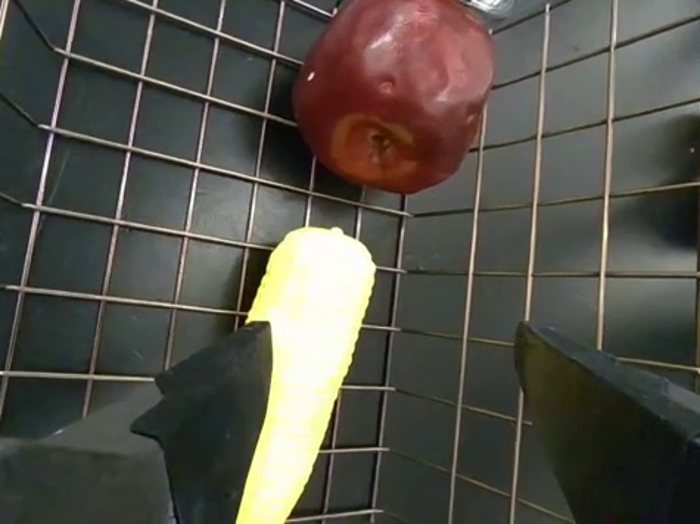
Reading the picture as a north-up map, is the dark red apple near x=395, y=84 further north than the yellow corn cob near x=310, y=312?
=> yes
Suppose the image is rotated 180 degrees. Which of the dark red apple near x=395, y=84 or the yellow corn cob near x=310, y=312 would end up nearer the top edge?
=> the yellow corn cob
